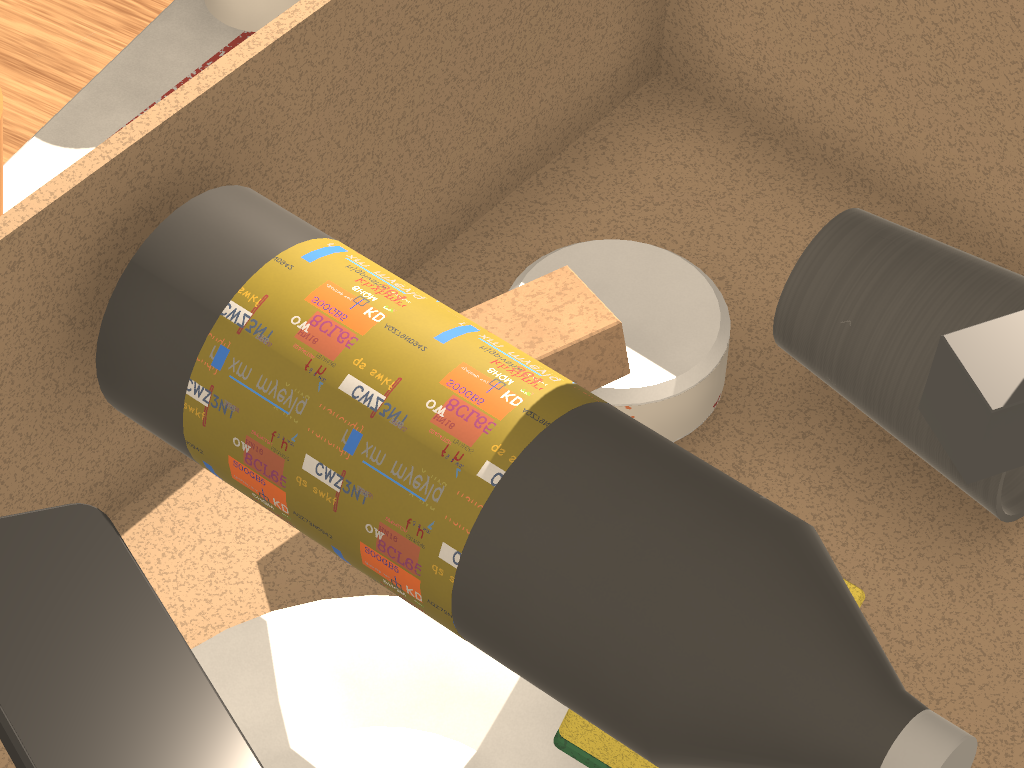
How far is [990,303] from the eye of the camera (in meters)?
1.096

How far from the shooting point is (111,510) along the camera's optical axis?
3.669 feet

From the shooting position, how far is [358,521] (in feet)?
3.192

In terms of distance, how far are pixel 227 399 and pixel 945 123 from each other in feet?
1.140

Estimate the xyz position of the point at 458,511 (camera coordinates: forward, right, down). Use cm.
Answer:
(95.0, -1.6, 3.9)

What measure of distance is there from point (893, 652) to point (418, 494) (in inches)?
8.64

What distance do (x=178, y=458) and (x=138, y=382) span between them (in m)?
0.125

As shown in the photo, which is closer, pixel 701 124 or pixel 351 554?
pixel 351 554

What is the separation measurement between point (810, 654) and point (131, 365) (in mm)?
250

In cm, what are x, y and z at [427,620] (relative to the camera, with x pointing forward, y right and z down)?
(106.9, -2.9, 8.2)

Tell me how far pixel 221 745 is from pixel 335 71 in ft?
0.877

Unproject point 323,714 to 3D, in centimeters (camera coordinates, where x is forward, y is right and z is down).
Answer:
(105.7, -6.4, 11.3)

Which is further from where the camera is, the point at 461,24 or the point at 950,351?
the point at 461,24

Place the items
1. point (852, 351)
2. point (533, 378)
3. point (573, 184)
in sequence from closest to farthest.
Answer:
point (533, 378)
point (852, 351)
point (573, 184)

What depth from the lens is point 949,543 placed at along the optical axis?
112.5 cm

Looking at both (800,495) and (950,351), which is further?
(800,495)

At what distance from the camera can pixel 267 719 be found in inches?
41.41

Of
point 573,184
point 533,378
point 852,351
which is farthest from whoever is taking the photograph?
point 573,184

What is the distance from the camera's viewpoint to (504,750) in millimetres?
1049

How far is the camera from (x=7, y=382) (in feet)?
3.358

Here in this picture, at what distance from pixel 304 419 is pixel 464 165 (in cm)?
24.6

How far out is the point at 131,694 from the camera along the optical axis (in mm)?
941

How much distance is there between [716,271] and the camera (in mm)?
1216
